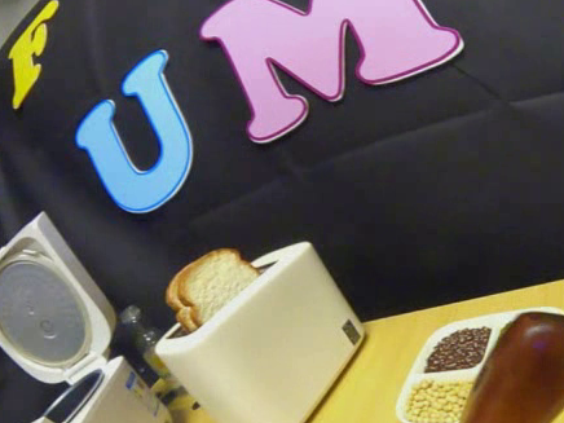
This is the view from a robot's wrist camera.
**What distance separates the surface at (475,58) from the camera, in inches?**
About 17.6 in from the camera.

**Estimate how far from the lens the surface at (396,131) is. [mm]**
I'd say 529 mm.

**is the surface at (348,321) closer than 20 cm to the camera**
Nope.

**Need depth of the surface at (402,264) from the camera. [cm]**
It's 58.1 cm away.

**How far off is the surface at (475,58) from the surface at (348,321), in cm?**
About 39.6 cm.

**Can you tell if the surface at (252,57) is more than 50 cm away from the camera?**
Yep.

